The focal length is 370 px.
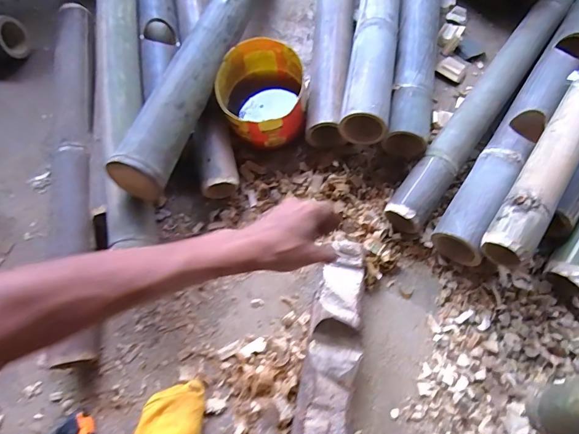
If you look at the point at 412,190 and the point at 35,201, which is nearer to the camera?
the point at 412,190

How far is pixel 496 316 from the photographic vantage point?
1.659ft

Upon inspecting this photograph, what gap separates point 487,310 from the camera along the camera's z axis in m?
0.510

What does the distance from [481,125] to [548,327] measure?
1.023 feet

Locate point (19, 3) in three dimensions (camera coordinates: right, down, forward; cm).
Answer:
(-50.5, -40.3, 74.0)

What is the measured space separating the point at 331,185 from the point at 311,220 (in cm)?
24.2

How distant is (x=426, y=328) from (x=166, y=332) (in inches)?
14.87

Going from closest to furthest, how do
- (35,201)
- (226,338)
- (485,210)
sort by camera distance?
(485,210), (226,338), (35,201)

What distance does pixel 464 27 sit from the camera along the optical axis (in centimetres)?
68.0

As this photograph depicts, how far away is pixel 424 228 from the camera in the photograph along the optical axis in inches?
21.81

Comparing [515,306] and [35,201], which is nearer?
[515,306]

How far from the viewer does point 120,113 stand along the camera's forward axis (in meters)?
0.548

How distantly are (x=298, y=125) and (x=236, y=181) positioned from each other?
137 mm

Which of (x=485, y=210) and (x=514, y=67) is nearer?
(x=485, y=210)

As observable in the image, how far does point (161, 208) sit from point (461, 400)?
0.529 meters

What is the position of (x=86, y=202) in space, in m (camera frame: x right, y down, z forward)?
(-0.306, -0.022, 0.588)

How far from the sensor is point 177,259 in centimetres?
29.5

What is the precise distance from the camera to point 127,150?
477mm

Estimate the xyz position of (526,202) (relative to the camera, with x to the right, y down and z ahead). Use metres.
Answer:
(0.291, -0.018, 0.435)

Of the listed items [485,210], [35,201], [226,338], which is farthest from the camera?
[35,201]

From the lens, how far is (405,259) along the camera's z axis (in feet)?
1.831

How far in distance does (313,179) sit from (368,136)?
11.2cm

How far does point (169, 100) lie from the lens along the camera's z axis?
1.680ft
